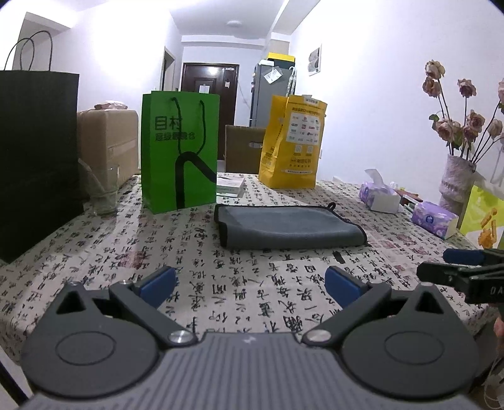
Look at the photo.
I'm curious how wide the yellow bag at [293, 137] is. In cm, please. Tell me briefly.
The yellow bag at [293, 137] is approximately 19.4cm in width.
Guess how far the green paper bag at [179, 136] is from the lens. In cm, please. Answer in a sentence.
The green paper bag at [179, 136] appears at a camera distance of 48.0cm.
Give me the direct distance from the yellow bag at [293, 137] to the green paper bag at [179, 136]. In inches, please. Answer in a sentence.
The Euclidean distance from the yellow bag at [293, 137] to the green paper bag at [179, 136] measures 14.4in.
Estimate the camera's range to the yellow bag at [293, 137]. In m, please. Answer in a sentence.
The range from the camera to the yellow bag at [293, 137] is 0.699m.
